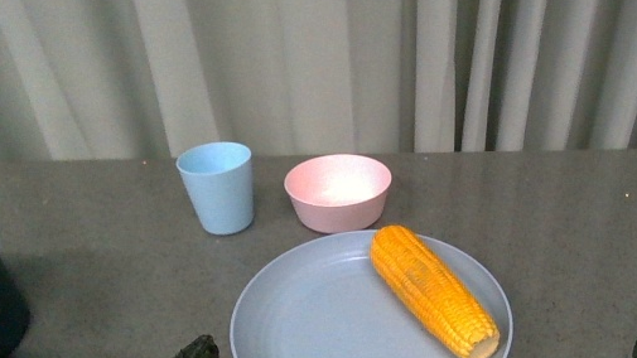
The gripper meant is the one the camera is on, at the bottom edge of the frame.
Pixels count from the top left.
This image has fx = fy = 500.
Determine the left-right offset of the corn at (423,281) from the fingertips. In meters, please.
0.025 m right
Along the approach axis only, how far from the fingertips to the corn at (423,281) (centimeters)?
26.4 cm
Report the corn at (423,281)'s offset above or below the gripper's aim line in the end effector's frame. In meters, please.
0.172 m down
